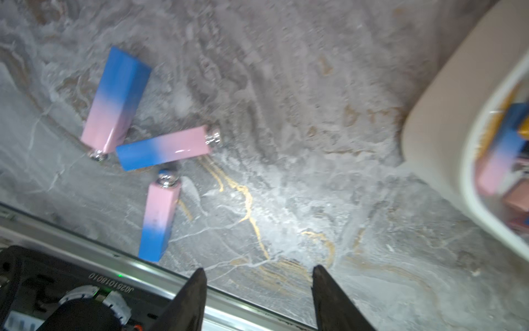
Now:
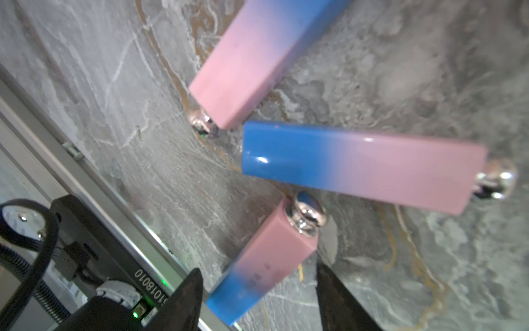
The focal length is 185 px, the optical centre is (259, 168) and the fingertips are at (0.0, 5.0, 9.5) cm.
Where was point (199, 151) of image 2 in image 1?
[104, 172]
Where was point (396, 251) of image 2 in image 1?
[220, 181]
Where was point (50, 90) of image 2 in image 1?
out of view
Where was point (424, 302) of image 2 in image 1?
[243, 199]
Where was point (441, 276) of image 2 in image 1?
[241, 183]
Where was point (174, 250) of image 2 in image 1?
[112, 244]
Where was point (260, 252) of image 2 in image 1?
[151, 207]
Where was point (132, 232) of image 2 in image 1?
[77, 248]
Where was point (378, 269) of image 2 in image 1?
[218, 193]
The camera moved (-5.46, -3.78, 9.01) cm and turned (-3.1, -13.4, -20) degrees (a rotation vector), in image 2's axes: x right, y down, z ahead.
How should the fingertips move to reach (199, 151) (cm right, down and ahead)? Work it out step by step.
Same point in image 1: (104, 172)
Lens distortion: small, but non-square pixels can throw off triangulation
Depth ≈ 9.5 cm
Right of the camera = (x - centre x) · depth / focal length = (199 - 259) · 9.5 / 185 = -3.1 cm
Down from the camera = (y - centre y) · depth / focal length = (151 - 168) · 9.5 / 185 = -0.9 cm
From the fingertips = (right, down, depth) - fingertips = (-3.1, -0.9, 9.5) - (0.0, 5.0, 9.5) = (-3.1, -5.9, 0.0) cm
If I closed now, would that point be between the fingertips? no
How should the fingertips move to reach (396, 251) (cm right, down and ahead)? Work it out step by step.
Same point in image 1: (220, 181)
Lens distortion: small
Corrected for the turn = (220, 181) rotated by (3.1, 13.4, 20) degrees = (263, 165)
Parallax in x = 263 - 396 = -133 px
Pixels from centre = 263 - 259 = 4 px
Depth = (focal length · move right - pixels from centre · move ahead) / parallax = (185 · (-5.46) - 4 · 9.01) / (-133) = (-1010.1 - 36.04) / (-133) = -1046.14 / (-133) = 7.9 cm
Right of the camera ≈ 5.8 cm
Down from the camera ≈ 3.3 cm
From the fingertips = (right, down, depth) - fingertips = (5.8, 3.3, 7.9) - (0.0, 5.0, 9.5) = (5.8, -1.7, -1.6) cm
If I closed now, would that point be between the fingertips? no
